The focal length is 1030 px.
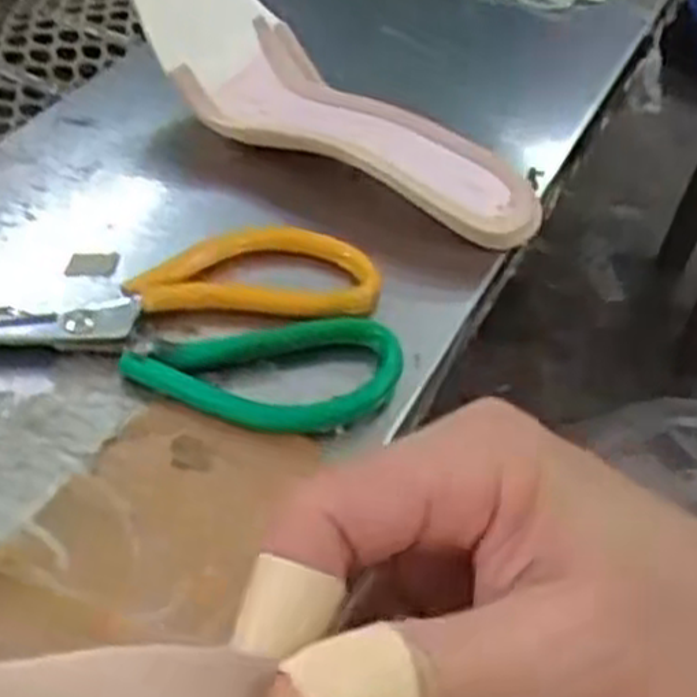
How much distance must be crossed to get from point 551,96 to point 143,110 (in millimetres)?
403

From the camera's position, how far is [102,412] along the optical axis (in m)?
0.38

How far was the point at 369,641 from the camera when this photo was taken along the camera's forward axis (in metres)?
0.18

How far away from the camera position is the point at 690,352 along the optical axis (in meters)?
1.47

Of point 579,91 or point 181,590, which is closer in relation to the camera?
point 181,590

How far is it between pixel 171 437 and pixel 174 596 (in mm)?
63

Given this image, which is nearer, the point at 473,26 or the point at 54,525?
the point at 54,525

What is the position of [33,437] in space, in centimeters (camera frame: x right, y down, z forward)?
(-11.0, 3.1, 37.1)

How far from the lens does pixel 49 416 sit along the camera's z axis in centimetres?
37.9

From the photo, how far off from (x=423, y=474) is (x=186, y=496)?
0.589 feet

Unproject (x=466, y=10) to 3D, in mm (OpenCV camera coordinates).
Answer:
(73, -210, 633)

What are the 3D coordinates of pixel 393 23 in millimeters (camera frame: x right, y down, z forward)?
(28, -205, 645)

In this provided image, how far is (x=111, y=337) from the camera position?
0.40 m

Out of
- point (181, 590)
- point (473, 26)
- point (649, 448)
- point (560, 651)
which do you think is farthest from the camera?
point (649, 448)

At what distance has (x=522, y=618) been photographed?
183 millimetres

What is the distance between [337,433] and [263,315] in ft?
0.21

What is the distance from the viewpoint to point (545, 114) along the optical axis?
2.816 feet

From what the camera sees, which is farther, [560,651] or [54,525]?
[54,525]

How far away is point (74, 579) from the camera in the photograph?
333 mm

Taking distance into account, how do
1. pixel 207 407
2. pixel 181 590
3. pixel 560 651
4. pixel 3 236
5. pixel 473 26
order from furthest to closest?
pixel 473 26 → pixel 3 236 → pixel 207 407 → pixel 181 590 → pixel 560 651

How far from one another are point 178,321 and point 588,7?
0.38 m

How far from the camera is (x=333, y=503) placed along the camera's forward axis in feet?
0.62

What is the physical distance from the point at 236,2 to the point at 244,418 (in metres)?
0.24
